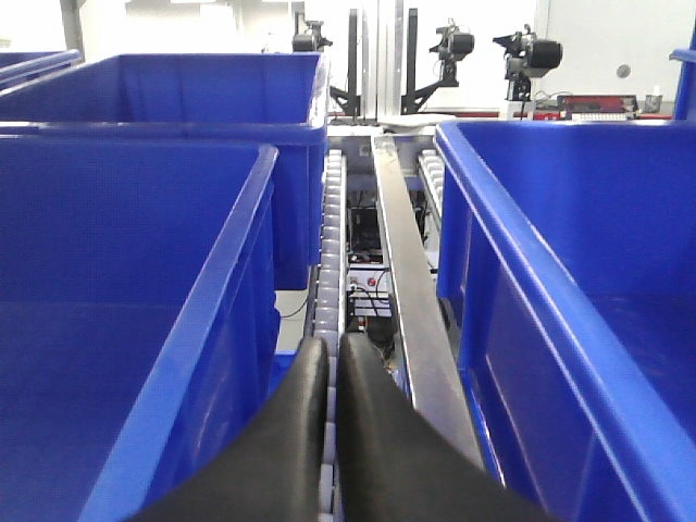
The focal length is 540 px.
### Given pixel x=53, y=64 and pixel x=104, y=244, return the one closer to the camera. Format: JSON
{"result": "pixel x=104, y=244"}

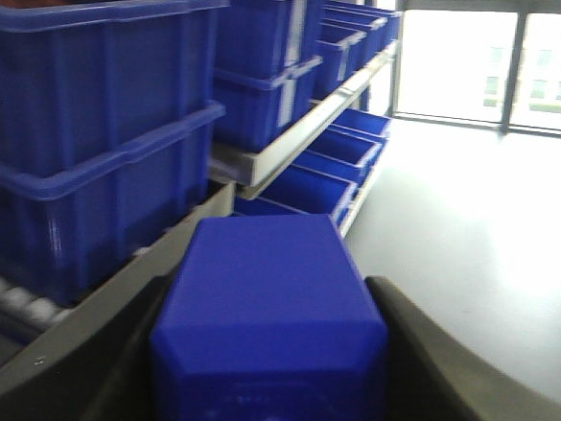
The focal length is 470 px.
### Given pixel x=162, y=192 and pixel x=160, y=329, return the one closer to the camera. Format: JSON
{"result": "pixel x=160, y=329"}

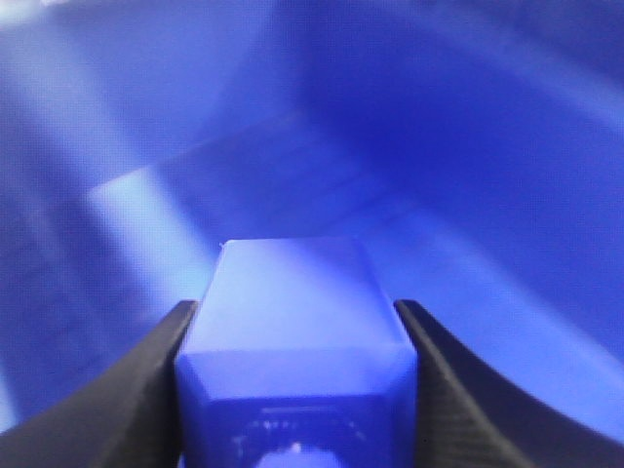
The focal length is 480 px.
### Given pixel x=181, y=358 and pixel x=487, y=157, return the one closer to the camera. Format: JSON
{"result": "pixel x=181, y=358"}

